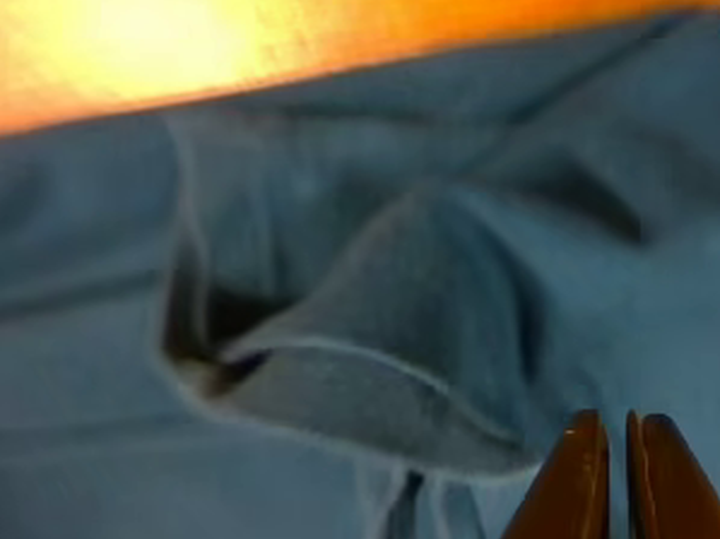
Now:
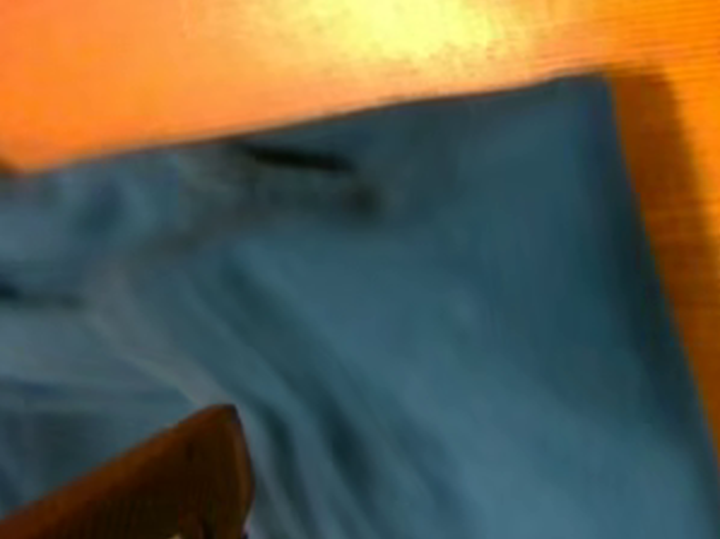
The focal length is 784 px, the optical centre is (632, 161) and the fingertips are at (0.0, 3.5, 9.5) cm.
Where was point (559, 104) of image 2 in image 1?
[694, 36]
